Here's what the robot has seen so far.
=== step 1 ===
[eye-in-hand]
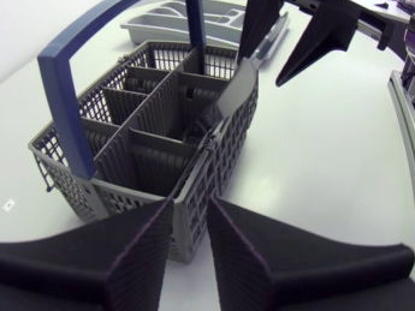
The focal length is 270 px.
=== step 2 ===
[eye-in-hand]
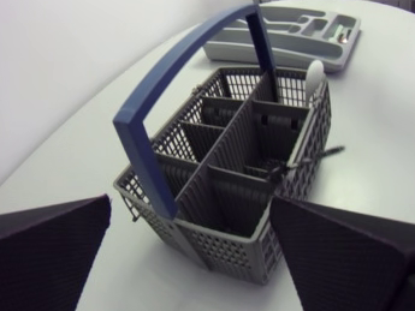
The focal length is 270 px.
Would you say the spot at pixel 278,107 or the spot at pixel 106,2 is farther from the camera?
The spot at pixel 106,2.
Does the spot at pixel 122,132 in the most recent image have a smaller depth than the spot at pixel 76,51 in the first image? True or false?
False.
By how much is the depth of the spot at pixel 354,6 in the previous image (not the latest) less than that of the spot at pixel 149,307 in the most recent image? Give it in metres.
0.098 metres.
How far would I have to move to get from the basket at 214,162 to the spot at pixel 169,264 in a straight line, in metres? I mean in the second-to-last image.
0.119 metres.
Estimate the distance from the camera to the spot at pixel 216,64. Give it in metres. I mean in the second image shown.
0.636 metres.
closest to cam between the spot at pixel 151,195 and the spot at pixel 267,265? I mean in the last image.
The spot at pixel 151,195.
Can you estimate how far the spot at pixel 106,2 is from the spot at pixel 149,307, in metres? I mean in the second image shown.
0.785 metres.
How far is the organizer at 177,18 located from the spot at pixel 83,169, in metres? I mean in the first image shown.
0.544 metres.
